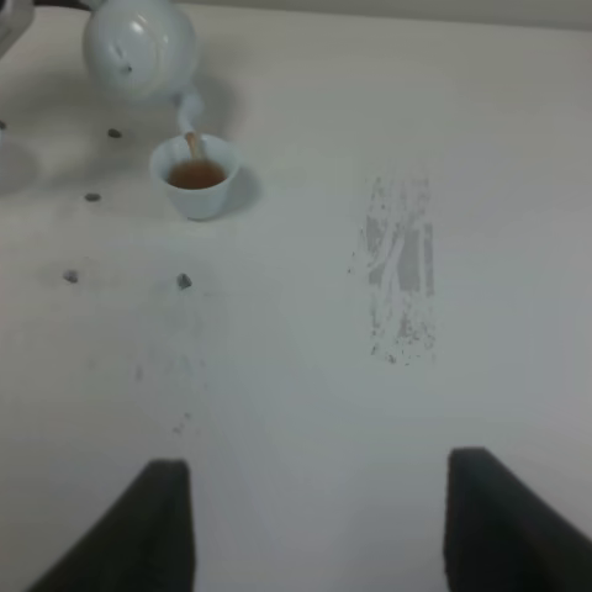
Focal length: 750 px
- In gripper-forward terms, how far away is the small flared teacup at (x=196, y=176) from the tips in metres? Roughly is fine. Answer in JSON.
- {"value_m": 0.40}
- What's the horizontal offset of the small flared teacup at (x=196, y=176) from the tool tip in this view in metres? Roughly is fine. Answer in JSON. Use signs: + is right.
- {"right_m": -0.05}
